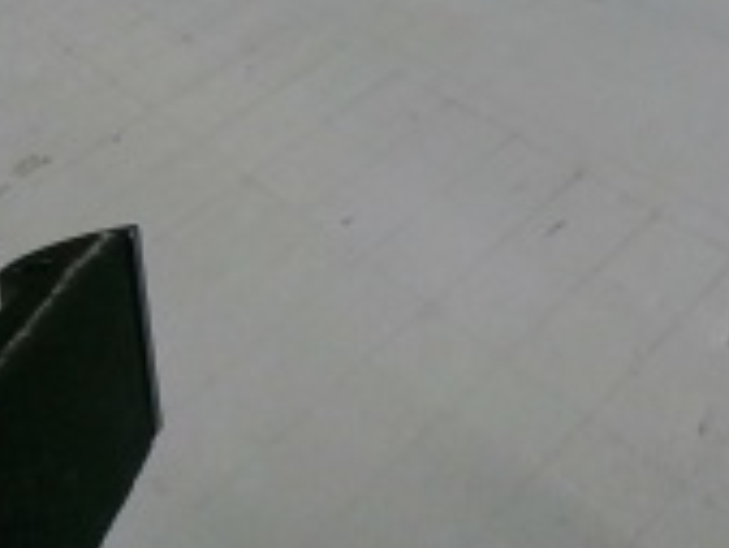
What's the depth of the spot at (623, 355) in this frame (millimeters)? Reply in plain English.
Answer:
About 171 mm.
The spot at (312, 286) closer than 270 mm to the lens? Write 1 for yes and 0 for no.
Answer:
1
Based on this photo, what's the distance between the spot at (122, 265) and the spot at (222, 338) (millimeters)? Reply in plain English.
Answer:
About 96 mm.
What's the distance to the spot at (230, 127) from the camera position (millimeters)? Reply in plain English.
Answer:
Its depth is about 234 mm.
